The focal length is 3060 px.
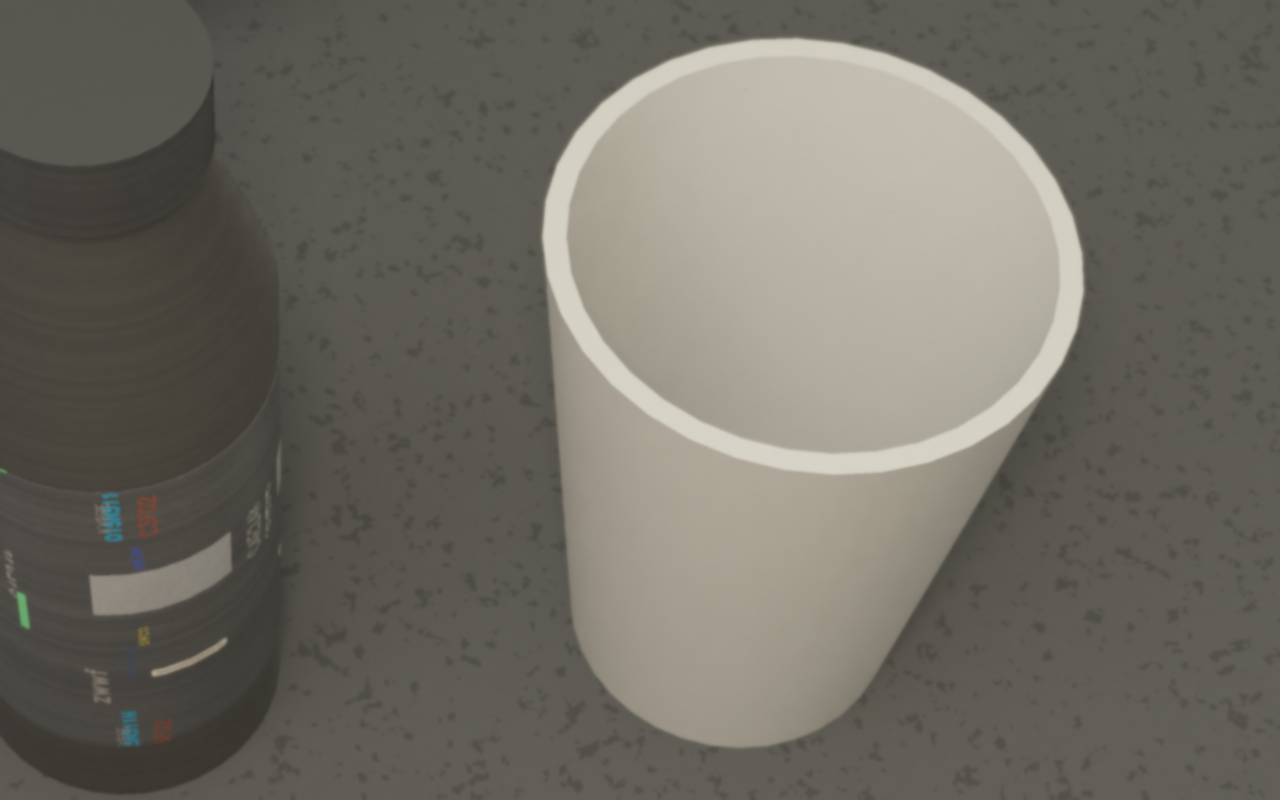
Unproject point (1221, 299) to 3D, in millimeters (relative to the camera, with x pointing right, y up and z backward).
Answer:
(98, 17, -518)

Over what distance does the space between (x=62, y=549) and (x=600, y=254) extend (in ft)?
0.28

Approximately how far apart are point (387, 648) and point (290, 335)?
0.06m

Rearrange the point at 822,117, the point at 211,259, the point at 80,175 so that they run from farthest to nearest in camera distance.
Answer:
the point at 822,117
the point at 211,259
the point at 80,175

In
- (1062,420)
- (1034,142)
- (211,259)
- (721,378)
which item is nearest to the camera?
(211,259)

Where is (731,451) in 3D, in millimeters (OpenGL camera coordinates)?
(11, -6, -379)

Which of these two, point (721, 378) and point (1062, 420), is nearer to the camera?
point (721, 378)

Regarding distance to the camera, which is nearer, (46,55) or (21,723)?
(46,55)

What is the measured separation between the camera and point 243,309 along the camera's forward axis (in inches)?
14.66

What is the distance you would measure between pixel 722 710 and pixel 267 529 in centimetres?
7.6

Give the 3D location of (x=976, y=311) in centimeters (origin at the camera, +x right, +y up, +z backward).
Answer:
(4.7, 1.2, -42.9)

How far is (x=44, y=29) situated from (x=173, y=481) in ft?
0.21

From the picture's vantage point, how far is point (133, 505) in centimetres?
38.3

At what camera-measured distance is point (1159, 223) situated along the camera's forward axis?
1.726ft

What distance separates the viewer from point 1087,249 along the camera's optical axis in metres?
0.52

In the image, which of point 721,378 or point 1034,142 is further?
point 1034,142

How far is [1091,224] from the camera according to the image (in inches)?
20.65

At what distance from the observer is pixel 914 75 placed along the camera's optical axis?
0.42 metres

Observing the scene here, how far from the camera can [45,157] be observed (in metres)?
0.34

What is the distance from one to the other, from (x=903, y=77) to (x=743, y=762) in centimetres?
10.9

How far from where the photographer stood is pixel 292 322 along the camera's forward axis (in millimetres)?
497

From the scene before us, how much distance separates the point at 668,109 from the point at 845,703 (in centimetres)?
10.0

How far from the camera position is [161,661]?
1.367ft
